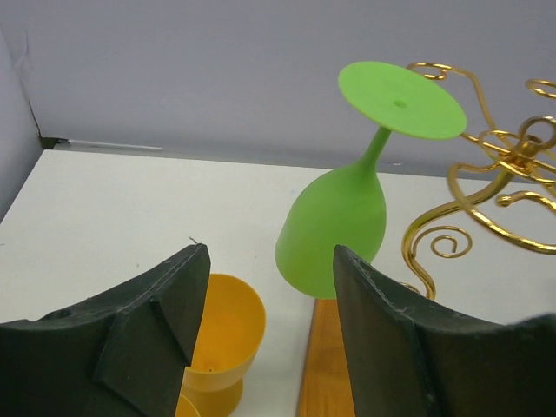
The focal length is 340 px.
**Question:** Distance from camera: which is greater, the surface at (355, 130) or the surface at (95, 217)?
**Answer:** surface at (355, 130)

**Question:** From this vantage point, how far off is the surface at (16, 283)? Measure in millimeters. Number only.
**Answer:** 425

**Question:** Find the distance between the surface at (320, 80) and the camera. Measure in millimeters. Number only.
**Answer:** 608

**Question:** Camera-wise, the surface at (131, 198) or the surface at (408, 154), which is closer?
**Answer:** surface at (131, 198)

